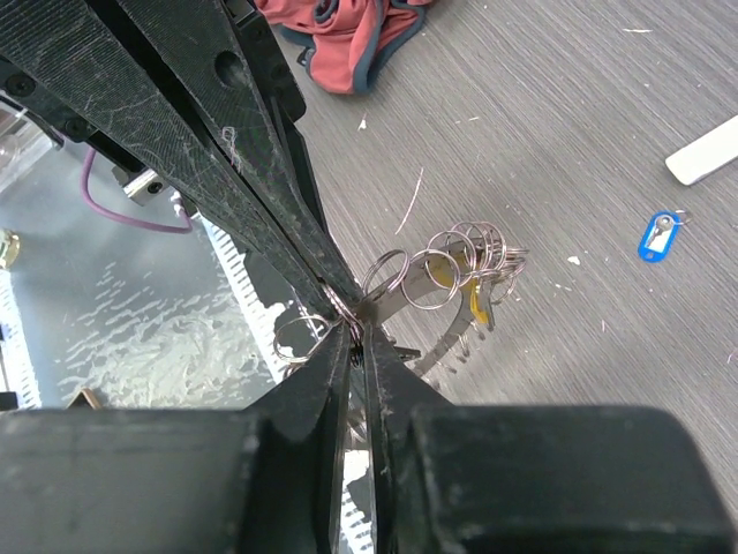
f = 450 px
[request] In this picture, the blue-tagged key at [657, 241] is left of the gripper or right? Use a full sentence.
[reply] The side of the gripper that the blue-tagged key at [657, 241] is on is the right.
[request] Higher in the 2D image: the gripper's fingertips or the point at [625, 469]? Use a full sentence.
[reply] In the 2D image, the gripper's fingertips appear higher than the point at [625, 469].
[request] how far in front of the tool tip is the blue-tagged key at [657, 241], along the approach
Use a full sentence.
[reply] The gripper's remaining advance to be level with the blue-tagged key at [657, 241] is 0.20 m.
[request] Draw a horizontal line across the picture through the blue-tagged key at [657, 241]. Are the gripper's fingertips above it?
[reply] No.
